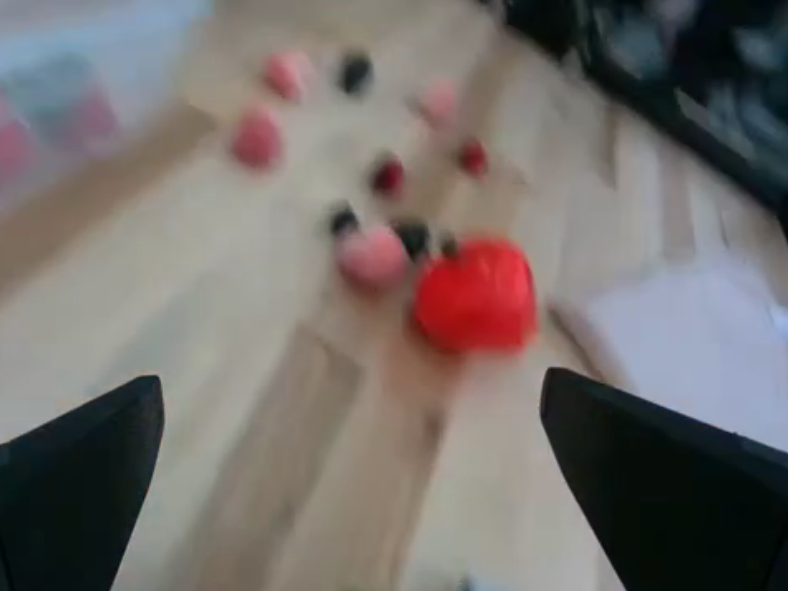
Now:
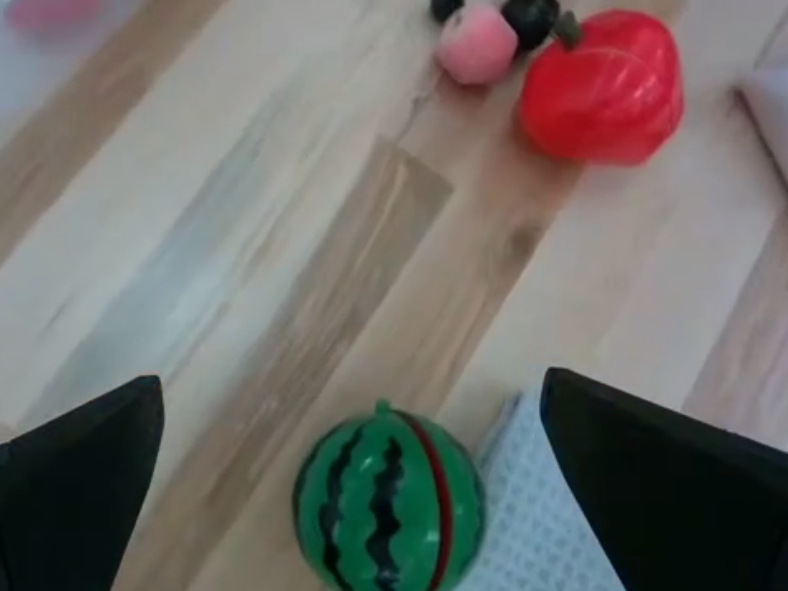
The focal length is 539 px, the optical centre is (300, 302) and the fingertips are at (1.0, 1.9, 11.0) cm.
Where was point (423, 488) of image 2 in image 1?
out of view
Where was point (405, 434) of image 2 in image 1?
out of view
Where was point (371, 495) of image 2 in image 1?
out of view
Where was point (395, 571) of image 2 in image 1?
out of view
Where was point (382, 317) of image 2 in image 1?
[317, 505]
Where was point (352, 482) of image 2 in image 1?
out of view
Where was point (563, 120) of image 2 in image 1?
[458, 314]
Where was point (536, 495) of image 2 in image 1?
out of view
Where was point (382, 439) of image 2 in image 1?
out of view
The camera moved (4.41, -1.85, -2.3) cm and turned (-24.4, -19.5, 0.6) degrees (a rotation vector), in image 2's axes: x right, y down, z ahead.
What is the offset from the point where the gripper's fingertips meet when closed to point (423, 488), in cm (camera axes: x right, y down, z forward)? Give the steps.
Match in image 1: out of view, so can't triangulate
Depth ≈ 16.5 cm
Right of the camera = (x − centre x) × depth / focal length = (423 − 300) × 16.5 / 539 = 3.8 cm
Down from the camera = (y − centre y) × depth / focal length = (488 − 302) × 16.5 / 539 = 5.7 cm
From the fingertips = (right, down, depth) − fingertips = (3.8, 5.7, 16.5) − (1.0, 1.9, 11.0) = (2.8, 3.8, 5.5) cm
Between the fingers? no
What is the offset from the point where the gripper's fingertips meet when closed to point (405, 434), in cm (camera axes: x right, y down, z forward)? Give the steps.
Match in image 1: out of view, so can't triangulate
Depth ≈ 17.6 cm
Right of the camera = (x − centre x) × depth / focal length = (405 − 300) × 17.6 / 539 = 3.4 cm
Down from the camera = (y − centre y) × depth / focal length = (434 − 302) × 17.6 / 539 = 4.3 cm
From the fingertips = (right, down, depth) − fingertips = (3.4, 4.3, 17.6) − (1.0, 1.9, 11.0) = (2.4, 2.4, 6.6) cm
Between the fingers? no
